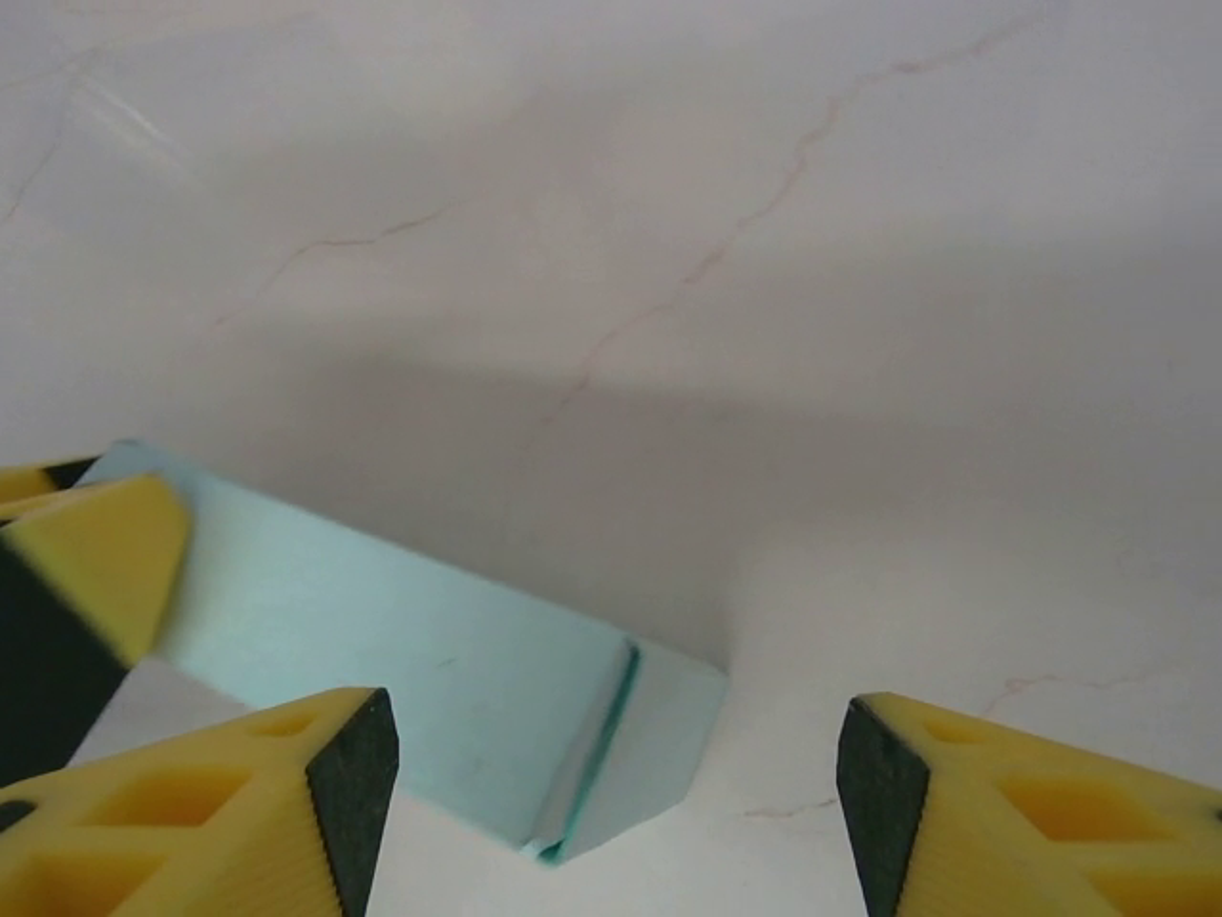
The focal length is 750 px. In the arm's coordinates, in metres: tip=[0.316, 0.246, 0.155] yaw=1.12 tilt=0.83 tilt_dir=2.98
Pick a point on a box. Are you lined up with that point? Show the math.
Box: pixel (380, 610)
Going straight down, the gripper lands at: (757, 717)
Offset right in the image: about -0.060 m
Offset up in the image: about 0.020 m
Image right, in the arm's axes = (cos(yaw), sin(yaw)) = (cos(1.12), sin(1.12)) = (0.436, 0.900)
Image up, in the arm's axes = (-sin(yaw), cos(yaw)) = (-0.900, 0.436)
Move = offset right * image right + offset up * image up = -0.060 * (0.436, 0.900) + 0.020 * (-0.900, 0.436) = (-0.044, -0.045) m
Goal = tip + move = (0.316, 0.246) + (-0.044, -0.045) = (0.272, 0.201) m
Distance to move = sqrt((-0.044)^2 + (-0.045)^2) = 0.063 m
Lined up (within 0.02 m)? 0.063 >= 0.02, so no
